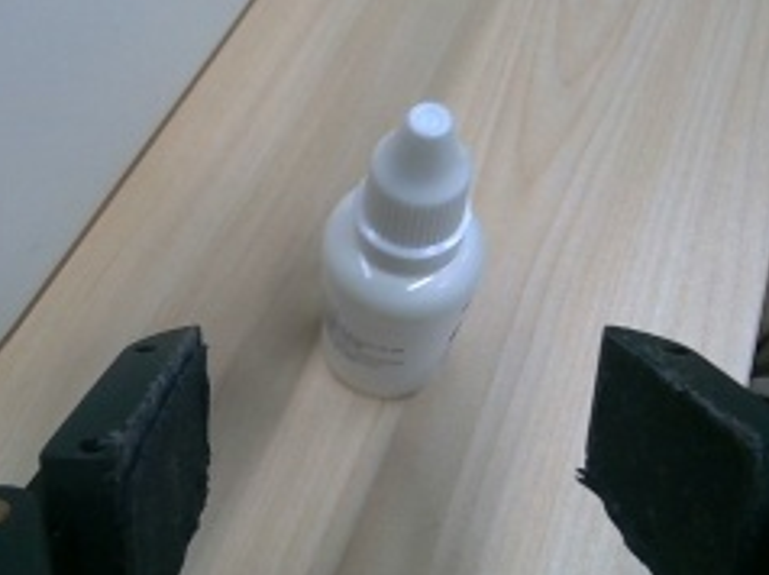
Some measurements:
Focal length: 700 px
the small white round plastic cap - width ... 0.6 inches
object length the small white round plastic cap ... 0.9 inches
